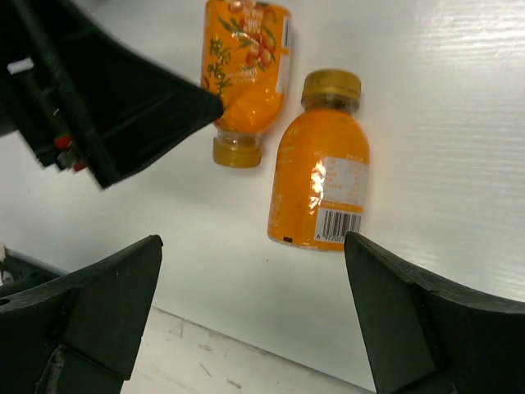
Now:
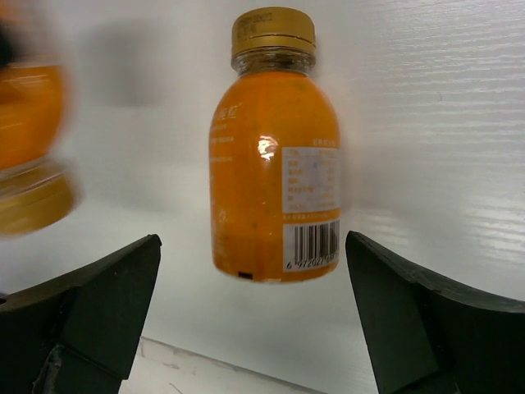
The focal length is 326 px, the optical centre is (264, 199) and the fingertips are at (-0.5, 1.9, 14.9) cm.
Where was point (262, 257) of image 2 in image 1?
[301, 228]
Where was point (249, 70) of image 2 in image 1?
[312, 107]
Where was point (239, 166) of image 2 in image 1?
[295, 166]
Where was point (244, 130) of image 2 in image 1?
[302, 143]
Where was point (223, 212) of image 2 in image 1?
[280, 196]
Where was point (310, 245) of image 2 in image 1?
[335, 225]
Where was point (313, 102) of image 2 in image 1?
[351, 131]
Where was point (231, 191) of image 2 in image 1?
[287, 182]
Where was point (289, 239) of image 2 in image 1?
[320, 218]
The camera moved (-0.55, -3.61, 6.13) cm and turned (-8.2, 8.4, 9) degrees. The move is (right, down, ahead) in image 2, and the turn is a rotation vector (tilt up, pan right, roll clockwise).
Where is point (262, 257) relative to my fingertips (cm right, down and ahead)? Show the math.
Match in image 1: (301, 228)
Lens distortion: small
With the camera's turn undone = (301, 228) rotated by (8.2, -8.4, -9) degrees = (254, 179)
Disparity in y = 179 - 257 = -78 px
Pixels from centre = 179 - 199 = -20 px
Depth = (focal length * move down - pixels from centre * move ahead) / disparity = (326 * (-3.61) - (-20) * 6.13) / (-78) = (-1176.86 - (-122.6)) / (-78) = -1054.26 / (-78) = 13.5 cm
Right of the camera = (x - centre x) * depth / focal length = (262 - 264) * 13.5 / 326 = -0.1 cm
Down from the camera = (y - centre y) * depth / focal length = (257 - 199) * 13.5 / 326 = 2.4 cm
Offset = (right, down, depth) - fingertips = (-0.1, 2.4, 13.5) - (-0.5, 1.9, 14.9) = (0.4, 0.5, -1.4) cm
Between the fingers? yes
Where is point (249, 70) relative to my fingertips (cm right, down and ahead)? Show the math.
Match in image 1: (312, 107)
Lens distortion: small
With the camera's turn undone = (312, 107) rotated by (8.2, -8.4, -9) degrees = (246, 52)
Disparity in y = 52 - 70 = -18 px
Pixels from centre = 52 - 199 = -147 px
Depth = (focal length * move down - pixels from centre * move ahead) / disparity = (326 * (-3.61) - (-147) * 6.13) / (-18) = (-1176.86 - (-901.11)) / (-18) = -275.75 / (-18) = 15.3 cm
Right of the camera = (x - centre x) * depth / focal length = (249 - 264) * 15.3 / 326 = -0.7 cm
Down from the camera = (y - centre y) * depth / focal length = (70 - 199) * 15.3 / 326 = -6.1 cm
Offset = (right, down, depth) - fingertips = (-0.7, -6.1, 15.3) - (-0.5, 1.9, 14.9) = (-0.2, -8.0, 0.4) cm
Between the fingers? no
